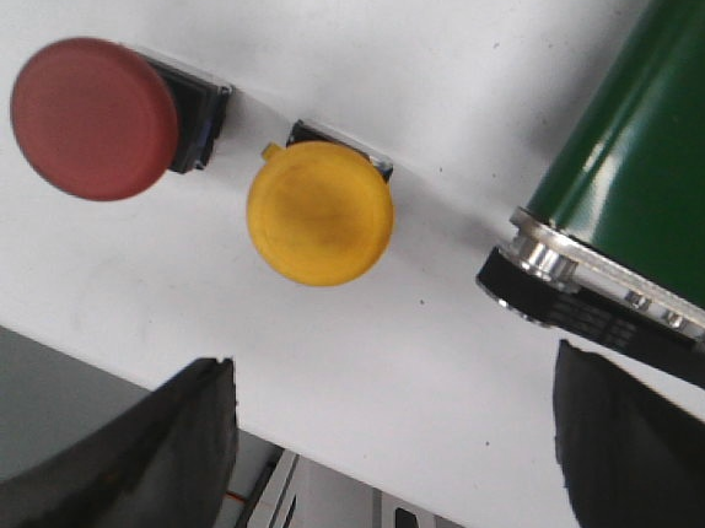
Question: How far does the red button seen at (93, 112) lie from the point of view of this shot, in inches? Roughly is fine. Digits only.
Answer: 6

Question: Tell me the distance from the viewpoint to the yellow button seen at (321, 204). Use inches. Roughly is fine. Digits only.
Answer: 6

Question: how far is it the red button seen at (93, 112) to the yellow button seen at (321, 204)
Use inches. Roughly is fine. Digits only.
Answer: 2

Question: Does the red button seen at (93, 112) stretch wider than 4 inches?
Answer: No

